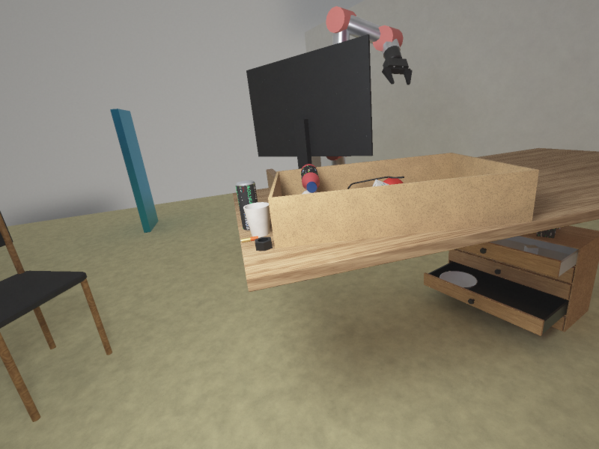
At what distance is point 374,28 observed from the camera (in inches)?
45.75

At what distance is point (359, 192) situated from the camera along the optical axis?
697 mm

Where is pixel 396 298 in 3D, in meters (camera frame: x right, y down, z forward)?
(0.565, 0.434, 1.827)

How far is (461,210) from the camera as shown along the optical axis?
0.715m

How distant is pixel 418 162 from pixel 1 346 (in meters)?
1.651

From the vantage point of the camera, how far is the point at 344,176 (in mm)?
1079

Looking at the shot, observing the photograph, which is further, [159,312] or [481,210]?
[159,312]

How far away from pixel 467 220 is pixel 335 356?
97.1 centimetres

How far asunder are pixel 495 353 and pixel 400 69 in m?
1.238

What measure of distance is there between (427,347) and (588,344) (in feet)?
2.198

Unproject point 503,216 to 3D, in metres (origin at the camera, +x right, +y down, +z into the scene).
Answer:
(0.470, -0.018, 0.721)

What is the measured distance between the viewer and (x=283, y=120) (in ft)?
4.325

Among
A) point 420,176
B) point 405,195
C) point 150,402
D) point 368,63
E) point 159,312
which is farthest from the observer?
point 159,312

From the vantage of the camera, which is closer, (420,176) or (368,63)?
(368,63)

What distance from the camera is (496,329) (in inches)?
58.94

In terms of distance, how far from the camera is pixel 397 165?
107.1 cm

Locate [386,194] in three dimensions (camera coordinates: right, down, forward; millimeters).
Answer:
(195, -68, 699)

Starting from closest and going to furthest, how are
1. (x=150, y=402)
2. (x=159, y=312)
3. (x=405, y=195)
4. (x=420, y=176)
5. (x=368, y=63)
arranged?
(x=405, y=195)
(x=368, y=63)
(x=420, y=176)
(x=150, y=402)
(x=159, y=312)

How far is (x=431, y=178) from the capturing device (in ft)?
3.568

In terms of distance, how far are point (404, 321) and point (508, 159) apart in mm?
944

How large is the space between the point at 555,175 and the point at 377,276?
1182 millimetres

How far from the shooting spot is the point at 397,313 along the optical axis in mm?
1691
